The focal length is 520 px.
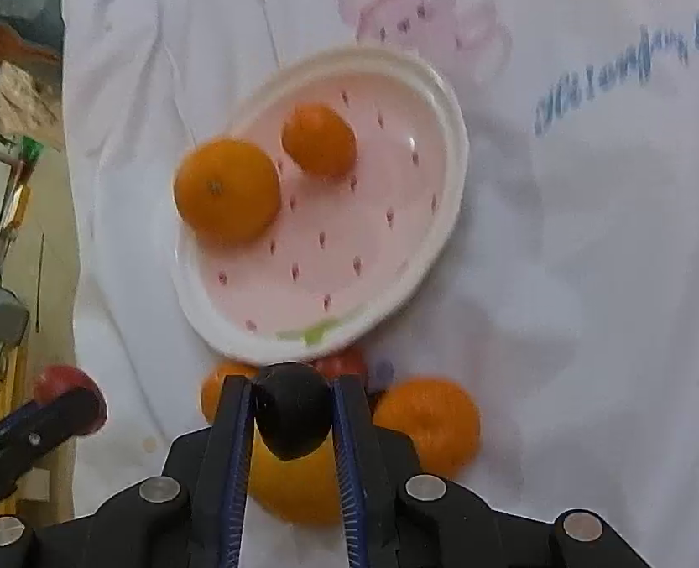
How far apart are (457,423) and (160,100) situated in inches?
14.95

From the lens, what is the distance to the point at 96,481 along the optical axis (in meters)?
0.305

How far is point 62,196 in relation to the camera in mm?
1814

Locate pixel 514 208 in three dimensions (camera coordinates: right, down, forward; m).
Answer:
(0.077, -0.034, 0.230)

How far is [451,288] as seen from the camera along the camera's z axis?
236 mm

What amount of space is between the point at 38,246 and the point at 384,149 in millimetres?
2002

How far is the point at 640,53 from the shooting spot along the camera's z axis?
195 mm

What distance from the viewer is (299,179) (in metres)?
0.319

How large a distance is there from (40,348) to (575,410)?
1794 mm

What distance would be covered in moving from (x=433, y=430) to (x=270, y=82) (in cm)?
24.7

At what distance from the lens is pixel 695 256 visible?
0.165m

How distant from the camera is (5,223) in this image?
2.119 m

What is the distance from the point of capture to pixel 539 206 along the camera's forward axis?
0.221m

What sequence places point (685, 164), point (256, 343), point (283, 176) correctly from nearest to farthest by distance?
point (685, 164), point (256, 343), point (283, 176)

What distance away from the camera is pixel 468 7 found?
0.894ft

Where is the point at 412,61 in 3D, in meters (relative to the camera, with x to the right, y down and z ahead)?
(0.037, -0.122, 0.267)

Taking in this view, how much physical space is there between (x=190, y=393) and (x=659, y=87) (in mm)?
299

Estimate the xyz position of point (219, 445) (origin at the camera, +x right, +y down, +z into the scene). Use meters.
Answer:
(-0.024, 0.030, 0.090)

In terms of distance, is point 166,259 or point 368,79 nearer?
point 368,79

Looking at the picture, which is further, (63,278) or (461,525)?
(63,278)

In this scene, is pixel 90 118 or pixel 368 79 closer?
pixel 368 79

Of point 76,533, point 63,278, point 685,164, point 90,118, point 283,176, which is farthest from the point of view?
point 63,278

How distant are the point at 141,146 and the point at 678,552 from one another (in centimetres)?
45.5
